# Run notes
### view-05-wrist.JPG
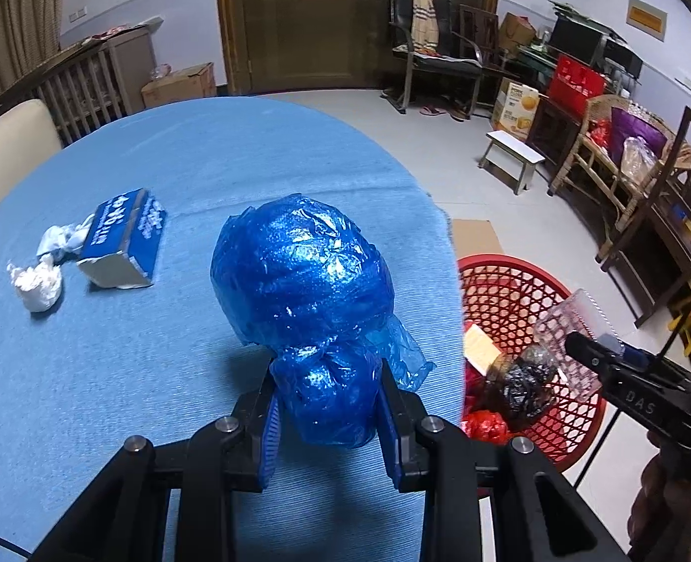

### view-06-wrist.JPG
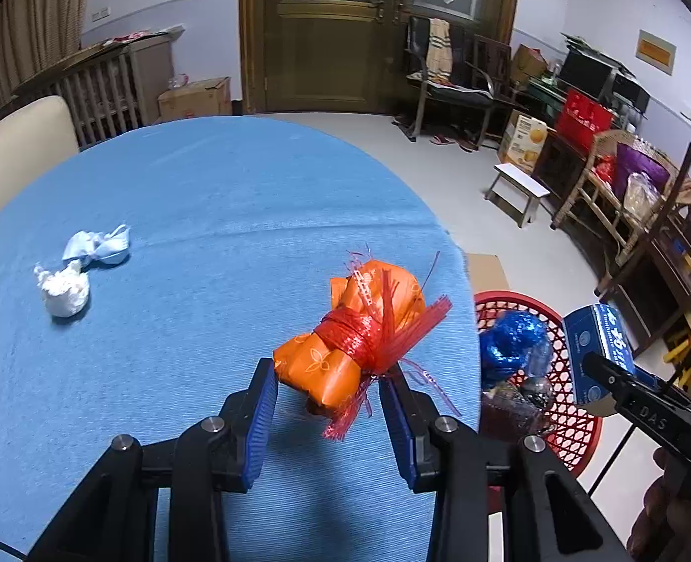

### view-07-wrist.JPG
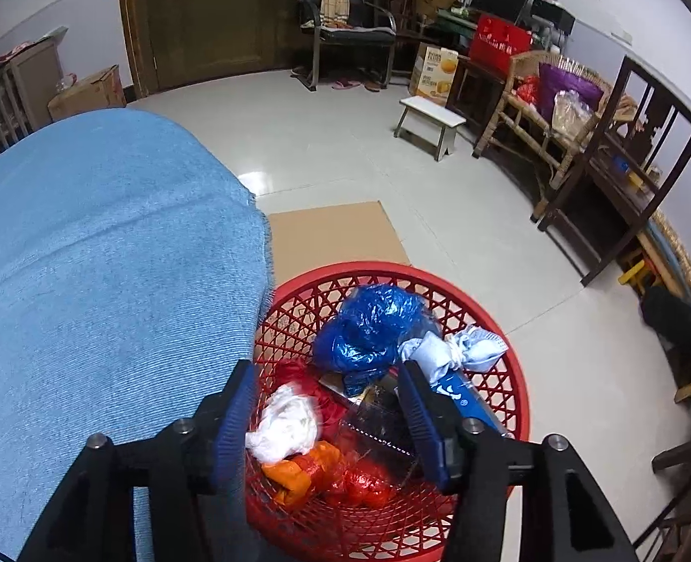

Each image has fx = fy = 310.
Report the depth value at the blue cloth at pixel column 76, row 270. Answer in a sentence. The blue cloth at pixel column 76, row 270 sits about 16.2cm away.
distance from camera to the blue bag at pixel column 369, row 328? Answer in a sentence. It's about 22.9cm away.
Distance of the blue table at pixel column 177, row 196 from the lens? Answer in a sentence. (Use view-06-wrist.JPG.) The depth is 33.1cm.
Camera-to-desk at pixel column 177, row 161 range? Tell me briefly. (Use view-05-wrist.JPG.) Maybe 32.9cm.
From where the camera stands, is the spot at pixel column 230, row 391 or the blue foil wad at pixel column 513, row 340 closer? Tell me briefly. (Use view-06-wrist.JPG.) The spot at pixel column 230, row 391, I think.
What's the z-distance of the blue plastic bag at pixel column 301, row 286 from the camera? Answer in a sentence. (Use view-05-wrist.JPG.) I'd estimate 9.4cm.
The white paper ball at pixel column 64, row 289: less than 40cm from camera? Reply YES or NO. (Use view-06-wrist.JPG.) YES
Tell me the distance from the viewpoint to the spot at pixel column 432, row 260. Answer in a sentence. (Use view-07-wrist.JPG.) The spot at pixel column 432, row 260 sits about 102.2cm away.
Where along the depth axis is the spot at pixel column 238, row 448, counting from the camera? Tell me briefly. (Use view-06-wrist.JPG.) Somewhere near 6.4cm.
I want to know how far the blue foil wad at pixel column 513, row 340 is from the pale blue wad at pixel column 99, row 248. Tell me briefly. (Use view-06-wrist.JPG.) About 45.1cm.
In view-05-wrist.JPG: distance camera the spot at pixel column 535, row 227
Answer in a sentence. It's about 123.6cm away.
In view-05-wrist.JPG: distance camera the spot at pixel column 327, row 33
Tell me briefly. Close to 182.2cm.
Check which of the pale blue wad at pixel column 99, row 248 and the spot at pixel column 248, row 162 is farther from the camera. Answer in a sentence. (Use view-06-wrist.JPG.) My answer is the spot at pixel column 248, row 162.
